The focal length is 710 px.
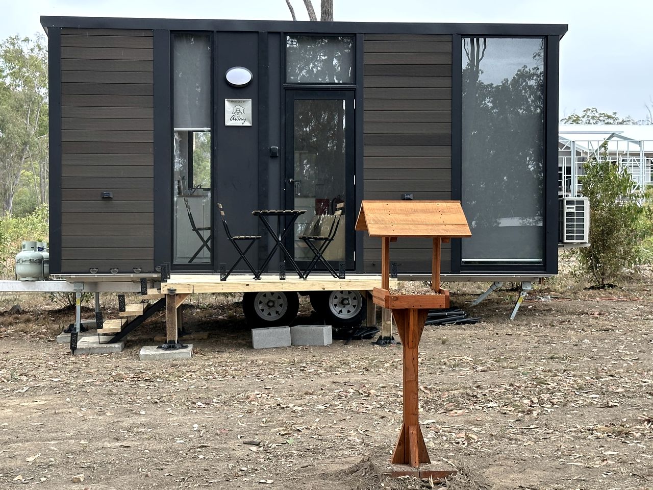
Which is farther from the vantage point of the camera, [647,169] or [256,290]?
[647,169]

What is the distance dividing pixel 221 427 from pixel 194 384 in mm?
1207

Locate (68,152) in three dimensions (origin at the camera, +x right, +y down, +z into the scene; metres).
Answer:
(-2.50, -0.90, 6.83)

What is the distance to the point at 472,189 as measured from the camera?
23.8 feet

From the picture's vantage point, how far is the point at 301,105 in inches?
279

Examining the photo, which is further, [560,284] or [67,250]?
[560,284]

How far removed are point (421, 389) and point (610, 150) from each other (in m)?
18.5

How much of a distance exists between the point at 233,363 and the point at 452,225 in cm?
301

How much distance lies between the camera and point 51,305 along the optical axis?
9539 mm

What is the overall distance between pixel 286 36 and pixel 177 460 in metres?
4.80

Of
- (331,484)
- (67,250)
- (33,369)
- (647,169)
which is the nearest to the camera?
(331,484)

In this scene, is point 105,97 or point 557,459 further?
point 105,97

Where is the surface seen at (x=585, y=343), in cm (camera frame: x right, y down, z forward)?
(237, 90, 645)

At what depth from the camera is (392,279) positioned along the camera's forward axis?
618cm

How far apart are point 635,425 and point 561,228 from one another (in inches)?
147

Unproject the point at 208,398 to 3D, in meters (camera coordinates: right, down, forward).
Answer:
(-0.79, 1.02, 4.71)

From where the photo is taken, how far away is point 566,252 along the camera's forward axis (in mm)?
12164

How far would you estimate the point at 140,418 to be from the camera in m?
4.23

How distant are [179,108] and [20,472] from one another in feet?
14.6

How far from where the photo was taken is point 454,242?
23.6 ft

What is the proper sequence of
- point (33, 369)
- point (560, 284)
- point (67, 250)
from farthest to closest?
point (560, 284) → point (67, 250) → point (33, 369)

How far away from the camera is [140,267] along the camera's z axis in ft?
22.5

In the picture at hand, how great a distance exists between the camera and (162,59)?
22.5ft
